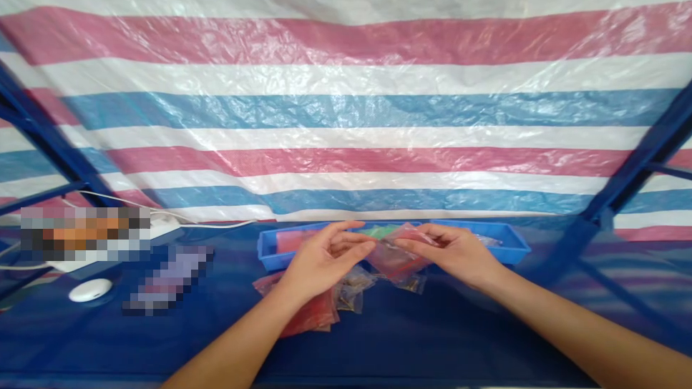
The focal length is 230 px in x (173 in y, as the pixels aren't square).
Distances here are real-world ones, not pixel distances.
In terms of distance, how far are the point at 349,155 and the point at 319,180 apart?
0.338 feet

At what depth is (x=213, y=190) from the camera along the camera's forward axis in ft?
1.926

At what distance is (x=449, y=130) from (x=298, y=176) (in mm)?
358

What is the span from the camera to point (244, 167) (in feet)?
1.655

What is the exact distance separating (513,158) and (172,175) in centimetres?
79.4

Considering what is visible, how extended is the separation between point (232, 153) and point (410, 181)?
0.408 m

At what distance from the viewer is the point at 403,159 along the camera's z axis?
21.25 inches

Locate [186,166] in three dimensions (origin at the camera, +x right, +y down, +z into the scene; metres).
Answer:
(-0.378, -0.087, 0.552)

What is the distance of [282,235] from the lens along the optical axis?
0.449 metres

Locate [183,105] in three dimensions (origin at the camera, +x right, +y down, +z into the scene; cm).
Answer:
(-29.5, -21.3, 43.8)

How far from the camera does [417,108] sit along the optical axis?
50.2cm

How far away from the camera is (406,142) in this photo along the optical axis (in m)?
0.527

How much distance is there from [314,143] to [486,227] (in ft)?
1.375

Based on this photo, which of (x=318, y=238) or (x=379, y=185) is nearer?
(x=318, y=238)

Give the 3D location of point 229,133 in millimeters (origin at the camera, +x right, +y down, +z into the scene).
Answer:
(-237, -161, 485)

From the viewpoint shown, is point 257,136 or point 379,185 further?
point 379,185

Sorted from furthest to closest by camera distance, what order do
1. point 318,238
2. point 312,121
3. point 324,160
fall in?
point 324,160 > point 312,121 > point 318,238

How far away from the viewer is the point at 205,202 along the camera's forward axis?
608 mm

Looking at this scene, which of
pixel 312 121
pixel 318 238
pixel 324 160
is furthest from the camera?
pixel 324 160

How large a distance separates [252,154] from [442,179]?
0.445m

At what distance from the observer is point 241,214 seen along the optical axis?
2.038ft

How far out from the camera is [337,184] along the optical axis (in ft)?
1.849

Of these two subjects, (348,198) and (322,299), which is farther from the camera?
(348,198)
